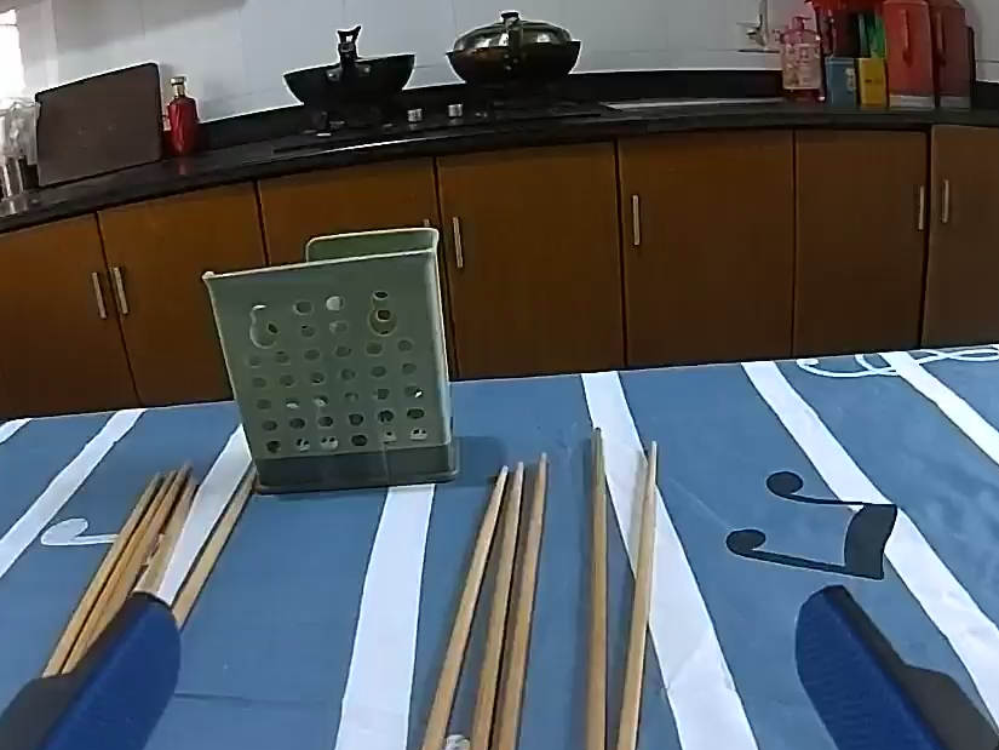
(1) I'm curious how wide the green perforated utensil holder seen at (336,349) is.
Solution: Somewhere near 12.9 centimetres.
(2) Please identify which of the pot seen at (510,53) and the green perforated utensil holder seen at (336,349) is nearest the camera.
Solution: It looks like the green perforated utensil holder is nearer.
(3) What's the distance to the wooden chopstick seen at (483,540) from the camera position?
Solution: Its depth is about 37.8 centimetres.
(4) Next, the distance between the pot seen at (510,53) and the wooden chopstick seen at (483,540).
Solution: 146.2 centimetres
